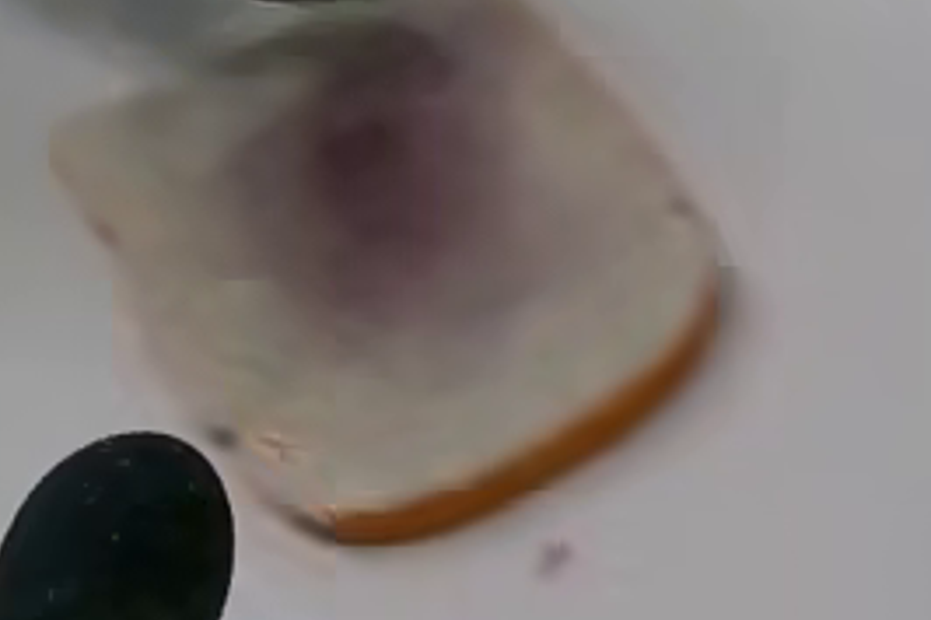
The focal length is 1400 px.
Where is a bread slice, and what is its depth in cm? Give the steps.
Pixel: (414, 264)
Edges: (166, 375), (643, 131)
Size in pixels = √((643 - 166)² + (375 - 131)²) = 536 px
Actual size ≈ 10.2 cm
Distance = focal length × actual size / size in pixels = 1400 × 10.2 / 536 = 26.6 cm
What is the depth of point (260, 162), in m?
0.28
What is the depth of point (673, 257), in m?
0.25
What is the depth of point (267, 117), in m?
0.28
